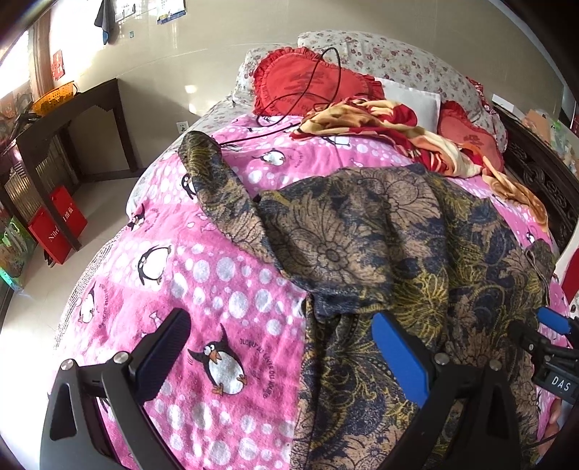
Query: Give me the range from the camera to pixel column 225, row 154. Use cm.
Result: about 31.1 cm
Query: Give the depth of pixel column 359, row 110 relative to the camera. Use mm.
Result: about 324 mm
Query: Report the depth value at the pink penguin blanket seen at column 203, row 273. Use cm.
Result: about 20.0 cm
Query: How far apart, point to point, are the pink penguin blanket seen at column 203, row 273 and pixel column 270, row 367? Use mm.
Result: about 105 mm
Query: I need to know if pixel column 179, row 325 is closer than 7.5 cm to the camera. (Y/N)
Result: N
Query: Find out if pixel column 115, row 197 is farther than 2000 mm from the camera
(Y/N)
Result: N
